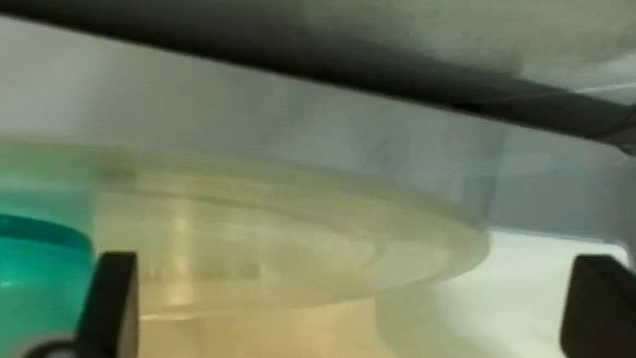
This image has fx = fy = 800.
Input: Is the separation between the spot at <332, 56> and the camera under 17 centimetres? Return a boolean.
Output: false
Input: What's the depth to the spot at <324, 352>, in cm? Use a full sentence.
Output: In this image, the depth of the spot at <324, 352> is roughly 37.9 centimetres.
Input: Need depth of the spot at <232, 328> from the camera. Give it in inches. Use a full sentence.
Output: In camera coordinates, the spot at <232, 328> has a depth of 16.7 inches.
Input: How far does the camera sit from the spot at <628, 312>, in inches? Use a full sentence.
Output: The spot at <628, 312> has a depth from the camera of 5.7 inches.
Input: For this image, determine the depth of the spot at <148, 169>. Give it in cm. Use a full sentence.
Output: The camera sees the spot at <148, 169> at a depth of 15.5 centimetres.
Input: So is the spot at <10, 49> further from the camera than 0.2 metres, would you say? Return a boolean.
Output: false
